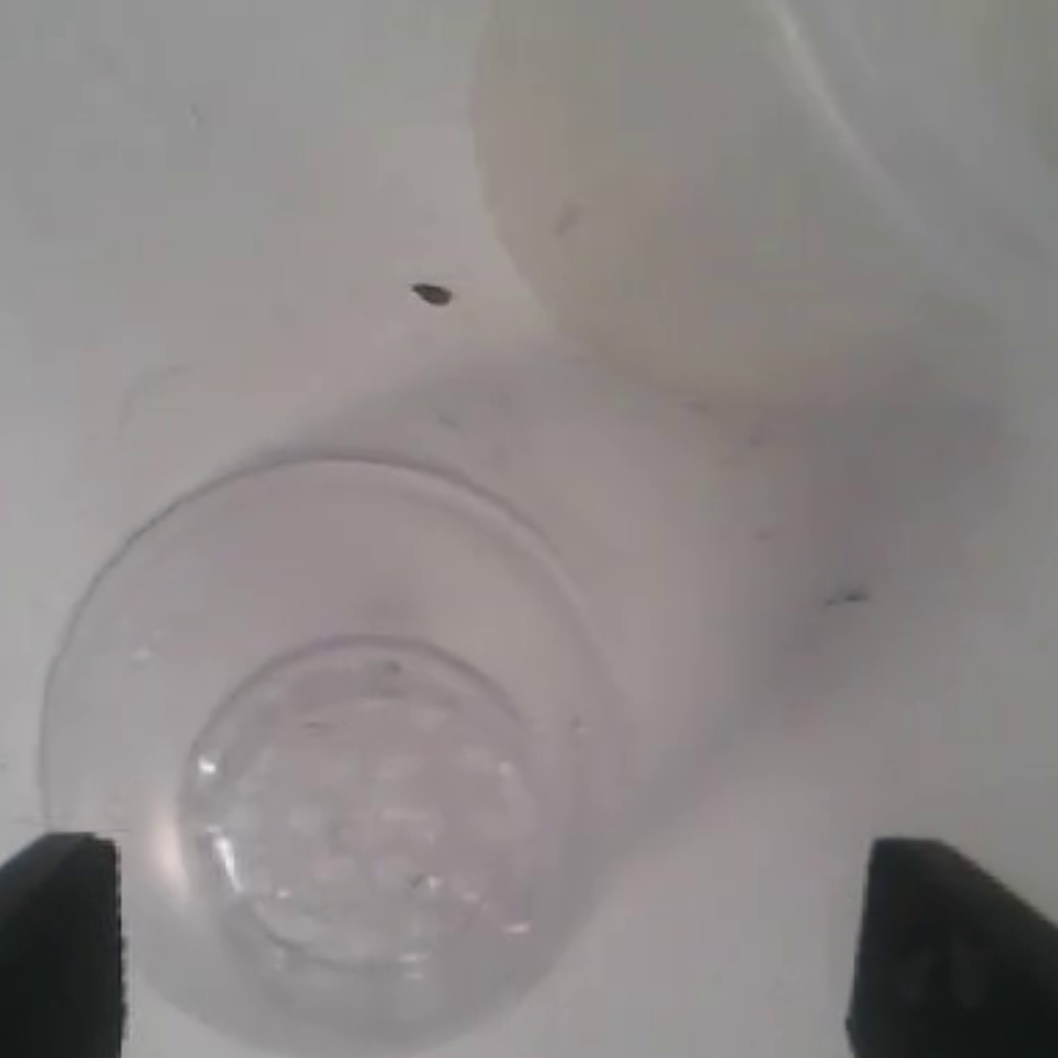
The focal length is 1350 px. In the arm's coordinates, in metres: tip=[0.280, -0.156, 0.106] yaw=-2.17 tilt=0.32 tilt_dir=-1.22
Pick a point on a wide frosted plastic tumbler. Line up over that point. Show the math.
Wide frosted plastic tumbler: pixel (971, 169)
Going straight down, the gripper lands at: (360, 684)
Offset right in the picture ~ 0.104 m
Offset up in the picture ~ 0.085 m
Picture right, in the arm's axes = (cos(yaw), sin(yaw)) = (cos(-2.17), sin(-2.17)) = (-0.564, -0.826)
Picture up, in the arm's axes = (-sin(yaw), cos(yaw)) = (0.826, -0.564)
Move = offset right * picture right + offset up * picture up = 0.104 * (-0.564, -0.826) + 0.085 * (0.826, -0.564) = (0.012, -0.134) m
Goal = tip + move = (0.280, -0.156) + (0.012, -0.134) = (0.292, -0.290) m
Length of the move = sqrt(0.012**2 + (-0.134)**2) = 0.135 m
Lined up before moving (within 0.02 m)? 0.135 >= 0.02, so no
